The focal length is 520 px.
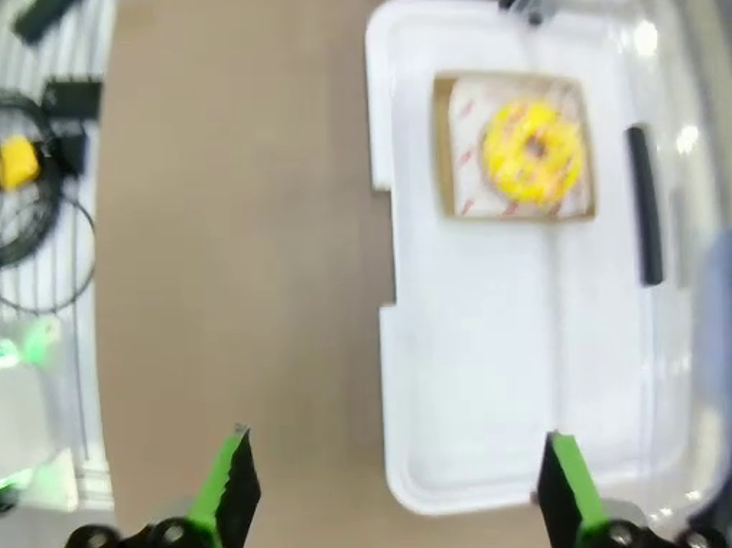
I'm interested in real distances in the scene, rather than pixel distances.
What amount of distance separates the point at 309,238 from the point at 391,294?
8.6 centimetres

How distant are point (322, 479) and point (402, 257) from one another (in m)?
0.206

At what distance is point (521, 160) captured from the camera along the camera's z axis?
429mm

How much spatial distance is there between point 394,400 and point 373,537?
13.7 centimetres

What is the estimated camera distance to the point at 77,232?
0.574 metres

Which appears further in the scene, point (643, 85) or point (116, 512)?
point (116, 512)

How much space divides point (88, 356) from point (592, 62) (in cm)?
64.9

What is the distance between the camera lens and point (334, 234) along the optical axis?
0.451m

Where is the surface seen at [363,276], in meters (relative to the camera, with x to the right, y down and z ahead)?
(-0.002, 0.002, 0.451)

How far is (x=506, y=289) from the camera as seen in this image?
1.481ft

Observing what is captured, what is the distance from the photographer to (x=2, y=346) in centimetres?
52.9

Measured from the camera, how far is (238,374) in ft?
1.438

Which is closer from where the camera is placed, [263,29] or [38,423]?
[263,29]

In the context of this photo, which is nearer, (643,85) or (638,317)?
(643,85)

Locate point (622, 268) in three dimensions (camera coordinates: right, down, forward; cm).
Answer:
(24.6, -0.7, 46.1)

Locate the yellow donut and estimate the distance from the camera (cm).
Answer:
(534, 150), 43.1 cm

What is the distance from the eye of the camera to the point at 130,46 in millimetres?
449

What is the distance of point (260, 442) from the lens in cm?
43.5
